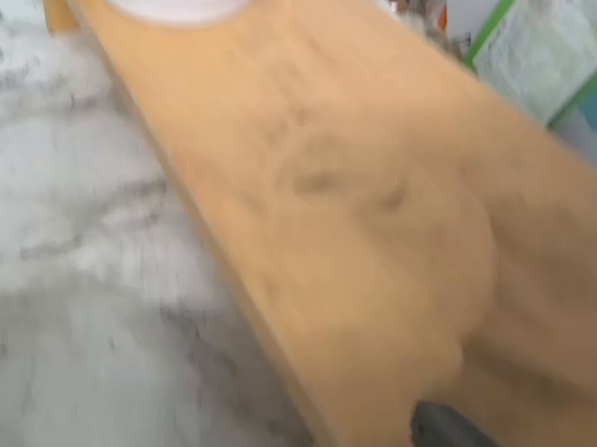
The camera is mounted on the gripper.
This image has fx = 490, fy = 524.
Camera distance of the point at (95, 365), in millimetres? about 201 millimetres
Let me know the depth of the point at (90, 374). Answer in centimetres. about 19.9 centimetres
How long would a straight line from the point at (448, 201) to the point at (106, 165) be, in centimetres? about 17.2 centimetres
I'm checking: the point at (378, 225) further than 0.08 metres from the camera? yes
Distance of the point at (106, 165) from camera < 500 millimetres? yes
